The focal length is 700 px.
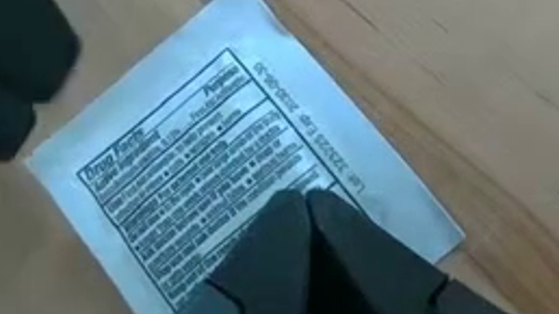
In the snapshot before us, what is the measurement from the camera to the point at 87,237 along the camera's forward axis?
12.6 cm

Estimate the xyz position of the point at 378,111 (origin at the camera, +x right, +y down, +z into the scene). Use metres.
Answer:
(0.016, -0.007, 0.114)

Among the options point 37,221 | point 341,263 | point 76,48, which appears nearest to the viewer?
point 341,263

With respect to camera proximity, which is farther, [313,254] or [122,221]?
[122,221]

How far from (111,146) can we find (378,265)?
6.3 centimetres

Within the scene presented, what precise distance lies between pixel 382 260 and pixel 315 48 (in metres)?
0.048

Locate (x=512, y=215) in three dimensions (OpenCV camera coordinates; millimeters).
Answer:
(34, 8, 105)

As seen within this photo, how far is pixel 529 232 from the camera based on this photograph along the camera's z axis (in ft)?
0.341

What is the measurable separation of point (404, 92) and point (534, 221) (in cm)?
2.7

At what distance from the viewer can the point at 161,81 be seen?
0.126 metres

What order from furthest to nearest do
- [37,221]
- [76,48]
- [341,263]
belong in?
[37,221] > [76,48] > [341,263]

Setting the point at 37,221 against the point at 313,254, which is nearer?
the point at 313,254

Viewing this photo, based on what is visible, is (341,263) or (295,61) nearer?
(341,263)

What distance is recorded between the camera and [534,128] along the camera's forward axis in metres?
0.106

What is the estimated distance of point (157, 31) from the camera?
0.426ft

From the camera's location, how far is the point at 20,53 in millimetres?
100

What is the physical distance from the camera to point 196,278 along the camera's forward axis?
119 millimetres

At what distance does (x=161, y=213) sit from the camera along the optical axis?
122 mm

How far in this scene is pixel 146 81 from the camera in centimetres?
12.7

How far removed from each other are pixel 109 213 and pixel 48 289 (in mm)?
19

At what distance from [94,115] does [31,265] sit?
3.0 centimetres

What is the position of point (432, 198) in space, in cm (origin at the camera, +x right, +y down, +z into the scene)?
(2.3, 0.6, 10.9)
